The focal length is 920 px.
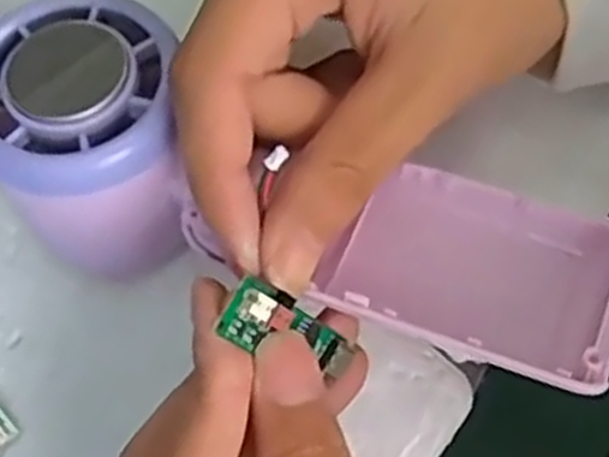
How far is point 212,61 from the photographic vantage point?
20.0 centimetres

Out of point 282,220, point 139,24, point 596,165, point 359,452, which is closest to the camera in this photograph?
point 282,220

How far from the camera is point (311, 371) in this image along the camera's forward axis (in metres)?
0.213

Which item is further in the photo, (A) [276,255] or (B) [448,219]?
(B) [448,219]

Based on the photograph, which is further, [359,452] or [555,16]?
[359,452]

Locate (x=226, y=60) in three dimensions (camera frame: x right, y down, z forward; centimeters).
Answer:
(-1.7, -3.6, 20.0)

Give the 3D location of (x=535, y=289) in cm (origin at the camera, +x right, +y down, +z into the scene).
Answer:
(5.6, 1.5, 22.8)

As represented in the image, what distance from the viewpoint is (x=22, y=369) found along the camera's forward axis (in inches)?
10.14

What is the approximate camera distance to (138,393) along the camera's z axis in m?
0.255

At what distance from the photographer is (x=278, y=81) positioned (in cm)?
21.9

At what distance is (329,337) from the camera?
22.2cm

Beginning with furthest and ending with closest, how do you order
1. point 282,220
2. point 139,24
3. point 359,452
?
point 359,452 > point 139,24 > point 282,220

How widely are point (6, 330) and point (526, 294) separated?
14.4 centimetres

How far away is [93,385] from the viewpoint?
25.6 cm

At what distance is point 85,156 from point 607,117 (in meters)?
0.157

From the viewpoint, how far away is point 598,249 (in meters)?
0.222

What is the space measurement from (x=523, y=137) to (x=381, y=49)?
0.291ft

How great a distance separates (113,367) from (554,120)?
0.493ft

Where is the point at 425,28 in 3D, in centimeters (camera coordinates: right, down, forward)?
(2.8, -4.5, 21.3)

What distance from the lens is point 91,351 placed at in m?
0.259

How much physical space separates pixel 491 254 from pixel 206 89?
0.273ft

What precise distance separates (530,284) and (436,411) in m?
0.053
